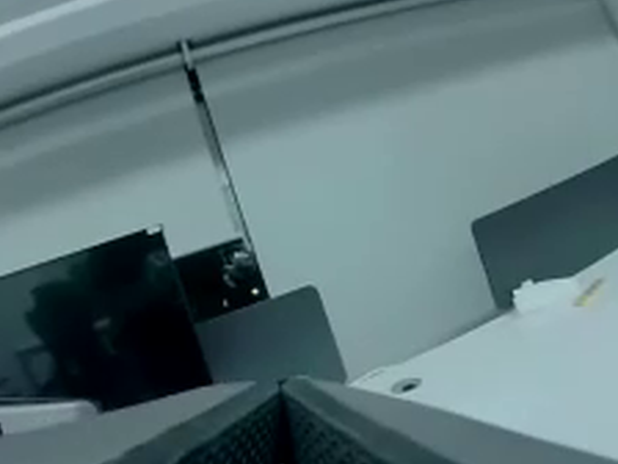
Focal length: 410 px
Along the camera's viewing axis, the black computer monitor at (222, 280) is 1162mm out.
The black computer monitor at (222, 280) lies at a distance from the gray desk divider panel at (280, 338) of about 342mm.
